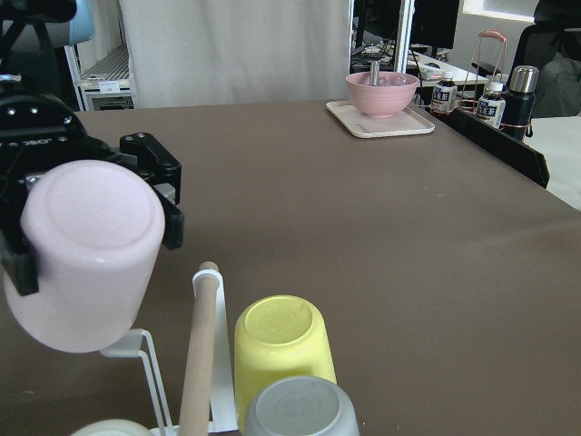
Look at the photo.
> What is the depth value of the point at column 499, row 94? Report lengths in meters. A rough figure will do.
1.05
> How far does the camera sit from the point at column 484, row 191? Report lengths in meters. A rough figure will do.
0.78
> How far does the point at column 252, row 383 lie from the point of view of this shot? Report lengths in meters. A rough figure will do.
0.26
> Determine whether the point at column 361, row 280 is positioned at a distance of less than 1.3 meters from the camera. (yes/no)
Yes
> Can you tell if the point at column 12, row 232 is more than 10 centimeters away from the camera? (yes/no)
Yes
